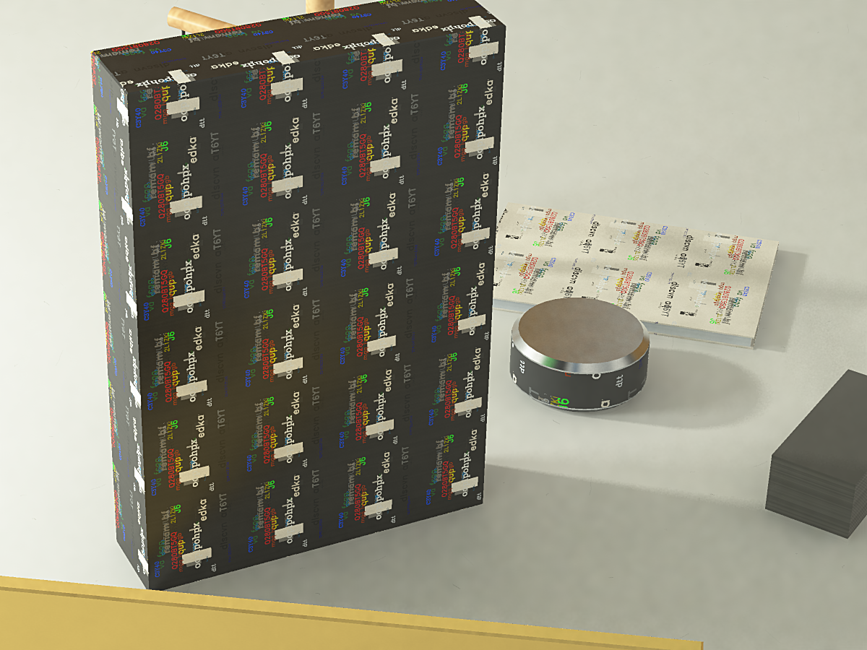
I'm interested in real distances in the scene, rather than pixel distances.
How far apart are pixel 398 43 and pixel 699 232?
488 millimetres

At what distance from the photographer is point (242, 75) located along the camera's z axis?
1.14 meters

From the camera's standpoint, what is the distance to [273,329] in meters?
1.22

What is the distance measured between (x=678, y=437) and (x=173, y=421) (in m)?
0.34

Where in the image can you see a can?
(579,354)

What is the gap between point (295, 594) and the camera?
1.27m

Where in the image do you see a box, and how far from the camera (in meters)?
[297, 279], 1.210 meters

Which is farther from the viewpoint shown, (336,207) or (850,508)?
(850,508)

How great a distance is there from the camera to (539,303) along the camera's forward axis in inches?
59.89

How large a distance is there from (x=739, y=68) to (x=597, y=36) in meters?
0.12

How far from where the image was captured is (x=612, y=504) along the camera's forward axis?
1352 mm

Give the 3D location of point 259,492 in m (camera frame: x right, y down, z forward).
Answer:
(-0.094, 0.090, 1.269)

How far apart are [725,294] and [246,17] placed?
0.55m

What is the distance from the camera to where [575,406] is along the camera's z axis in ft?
4.68

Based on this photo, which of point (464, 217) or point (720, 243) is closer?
point (464, 217)

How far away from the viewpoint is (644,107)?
70.38 inches

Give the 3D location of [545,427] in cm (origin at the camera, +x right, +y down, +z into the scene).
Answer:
(6.7, 6.2, 141.7)

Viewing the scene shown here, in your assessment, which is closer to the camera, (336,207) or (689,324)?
(336,207)

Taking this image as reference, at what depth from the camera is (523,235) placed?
1.60m
